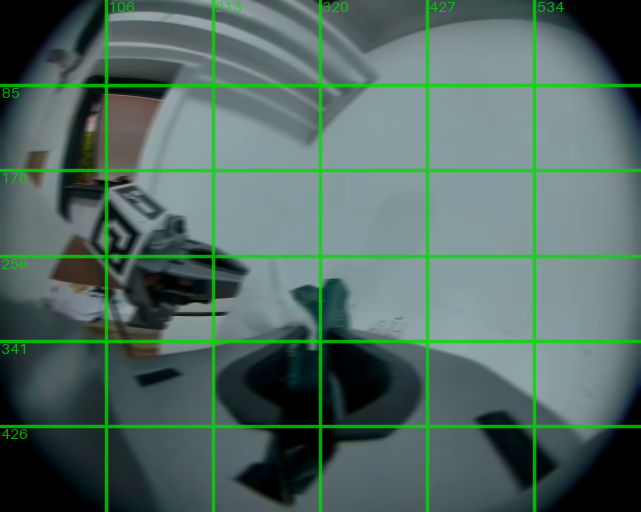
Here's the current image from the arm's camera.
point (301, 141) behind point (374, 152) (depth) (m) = 0.301
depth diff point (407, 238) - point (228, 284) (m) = 0.241
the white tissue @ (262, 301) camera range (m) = 0.110
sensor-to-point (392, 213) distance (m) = 0.437
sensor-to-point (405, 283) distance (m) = 0.389
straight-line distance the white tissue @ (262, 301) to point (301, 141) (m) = 0.994
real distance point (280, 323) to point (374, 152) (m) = 0.626
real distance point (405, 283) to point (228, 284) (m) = 0.416
